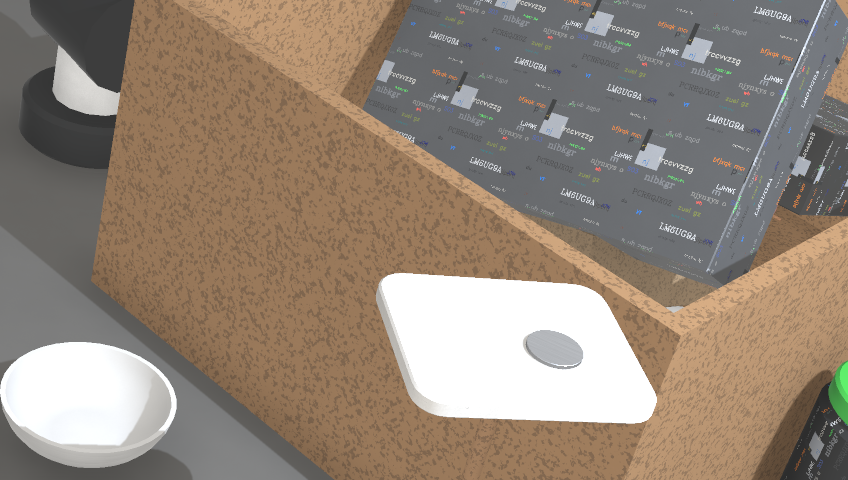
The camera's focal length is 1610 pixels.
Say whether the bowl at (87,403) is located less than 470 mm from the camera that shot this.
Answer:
no
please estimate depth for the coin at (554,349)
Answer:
approx. 685 mm
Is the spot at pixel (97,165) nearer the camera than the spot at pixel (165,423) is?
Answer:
no
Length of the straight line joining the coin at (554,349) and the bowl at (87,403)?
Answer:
approx. 373 mm
